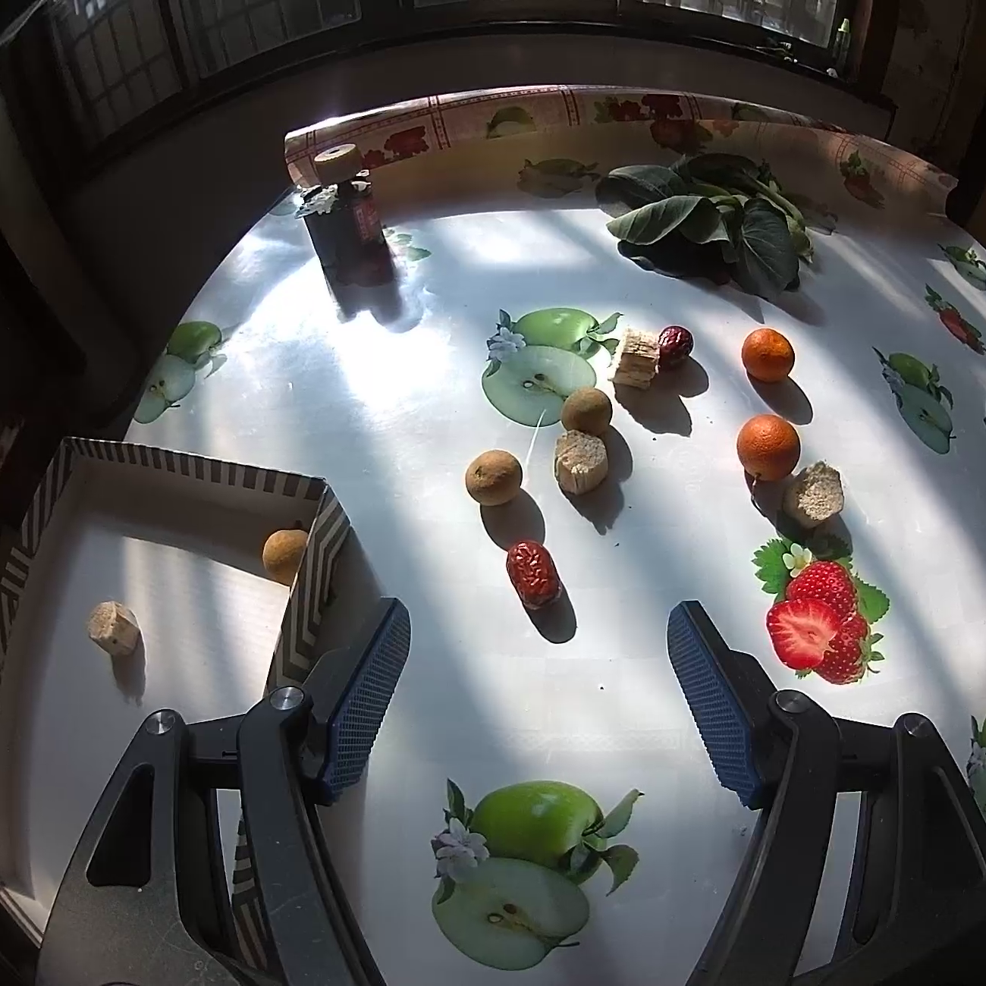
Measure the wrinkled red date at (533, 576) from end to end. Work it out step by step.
Real size ≈ 2.7 cm
Edges: (518, 542), (546, 604)
Size in pixels = sqrt((546 - 518)^2 + (604 - 542)^2) = 68 px
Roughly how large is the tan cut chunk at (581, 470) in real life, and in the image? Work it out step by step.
Real size ≈ 2.8 cm
Edges: (581, 432), (581, 494)
Size in pixels = 494 - 432 = 62 px
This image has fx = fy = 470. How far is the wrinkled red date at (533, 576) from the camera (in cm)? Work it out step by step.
Distance from the camera = focal length * real size / size in pixels = 470 * 2.7 / 68 = 18.7 cm
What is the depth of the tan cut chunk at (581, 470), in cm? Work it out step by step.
Distance from the camera = focal length * real size / size in pixels = 470 * 2.8 / 62 = 21.2 cm
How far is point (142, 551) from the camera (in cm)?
19.1
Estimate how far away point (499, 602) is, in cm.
19.2
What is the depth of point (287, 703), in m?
0.071
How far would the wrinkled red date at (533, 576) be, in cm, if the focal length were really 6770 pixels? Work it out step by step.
Distance from the camera = focal length * real size / size in pixels = 6770 * 2.7 / 68 = 268.8 cm
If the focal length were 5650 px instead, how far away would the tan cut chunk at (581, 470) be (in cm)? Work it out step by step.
Distance from the camera = focal length * real size / size in pixels = 5650 * 2.8 / 62 = 255.2 cm
